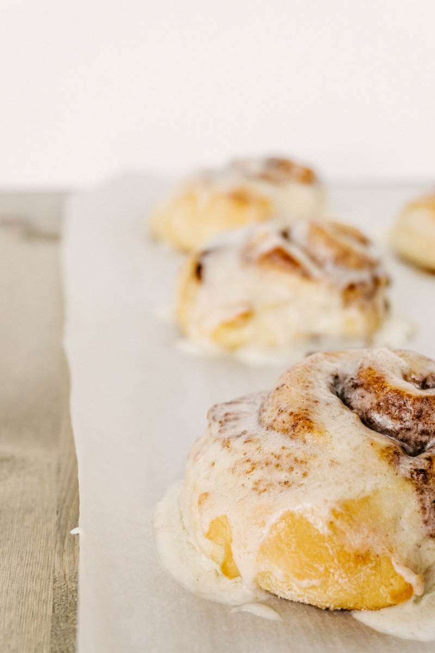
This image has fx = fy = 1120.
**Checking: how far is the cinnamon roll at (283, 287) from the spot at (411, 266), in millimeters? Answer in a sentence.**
Between the cinnamon roll at (283, 287) and the spot at (411, 266), the distance is 107 mm.

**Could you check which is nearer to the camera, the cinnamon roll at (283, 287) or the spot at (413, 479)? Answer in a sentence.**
Of the cinnamon roll at (283, 287) and the spot at (413, 479), the camera is closer to the spot at (413, 479).

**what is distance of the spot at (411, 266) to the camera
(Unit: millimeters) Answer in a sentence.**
As far as I can tell, the spot at (411, 266) is 561 mm from the camera.

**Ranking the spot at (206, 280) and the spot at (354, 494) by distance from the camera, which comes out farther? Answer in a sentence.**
Of the two, the spot at (206, 280) and the spot at (354, 494), the farther is the spot at (206, 280).

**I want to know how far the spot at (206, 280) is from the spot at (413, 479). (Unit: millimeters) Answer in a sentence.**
Measured in 3D, the distance from the spot at (206, 280) to the spot at (413, 479) is 173 mm.

